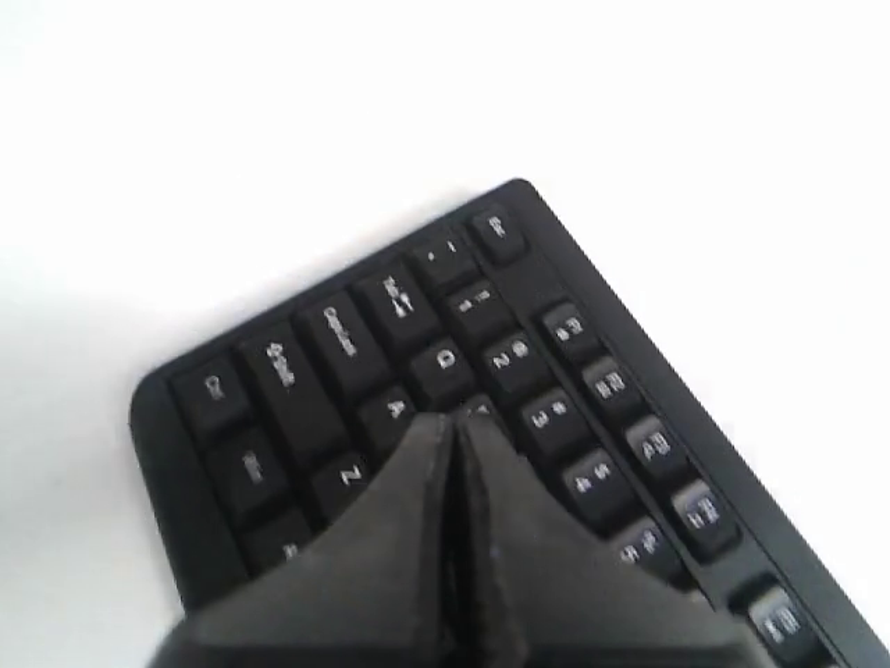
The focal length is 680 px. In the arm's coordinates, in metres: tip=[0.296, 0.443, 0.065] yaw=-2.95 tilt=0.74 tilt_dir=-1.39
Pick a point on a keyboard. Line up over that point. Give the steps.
Keyboard: pixel (483, 313)
Spot straight below the gripper: (441, 531)
Gap right in the image ≈ 0.011 m
Gap up in the image ≈ 0.058 m
Image right, in the arm's axes = (cos(yaw), sin(yaw)) = (cos(-2.95), sin(-2.95)) = (-0.982, -0.190)
Image up, in the arm's axes = (-sin(yaw), cos(yaw)) = (0.190, -0.982)
Move = gap right · image right + gap up · image up = 0.011 · (-0.982, -0.190) + 0.058 · (0.190, -0.982) = (0.000, -0.059) m
Goal = tip + move = (0.296, 0.443) + (0.000, -0.059) = (0.296, 0.384) m
Distance to move = √(0.000² + (-0.059)²) = 0.059 m
Lined up to begin with (within 0.02 m)? 0.059 ≥ 0.02, so no
